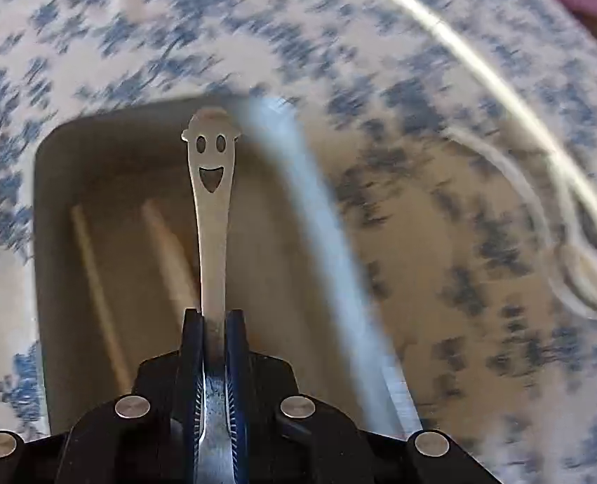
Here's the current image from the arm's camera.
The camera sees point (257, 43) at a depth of 12 inches.
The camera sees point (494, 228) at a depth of 10 inches.
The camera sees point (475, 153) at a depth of 11 inches.
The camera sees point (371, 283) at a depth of 9 inches.
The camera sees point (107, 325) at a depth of 7 inches.
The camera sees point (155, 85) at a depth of 10 inches.
